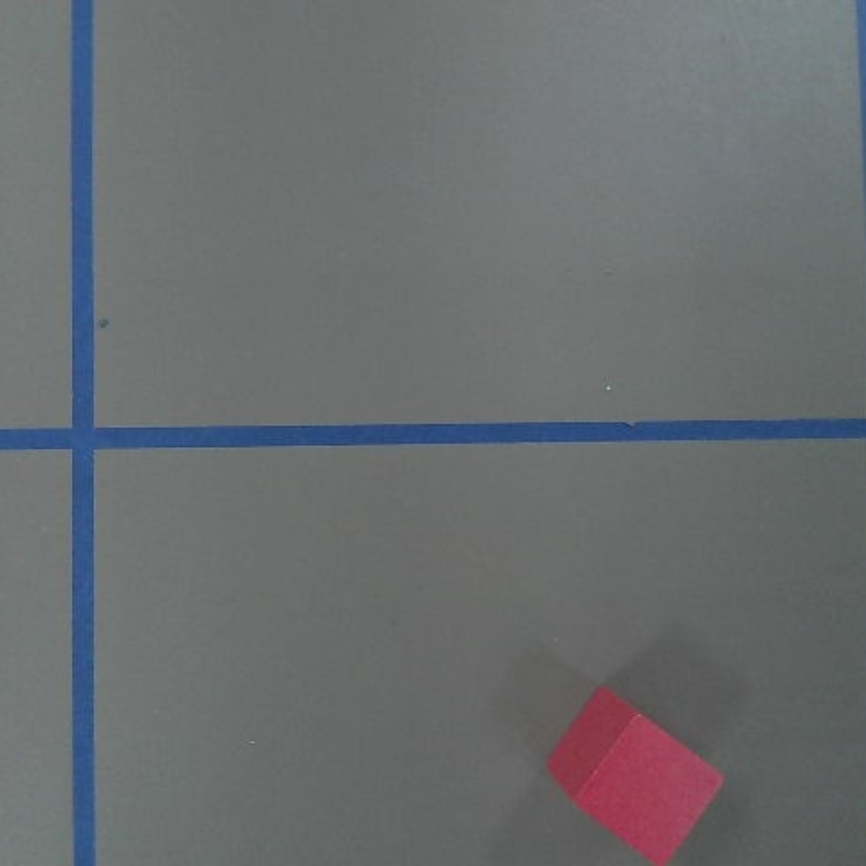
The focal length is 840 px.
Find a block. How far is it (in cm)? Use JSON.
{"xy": [625, 771], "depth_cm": 36.9}
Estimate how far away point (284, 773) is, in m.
0.405
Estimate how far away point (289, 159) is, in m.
0.414
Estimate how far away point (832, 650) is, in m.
0.428
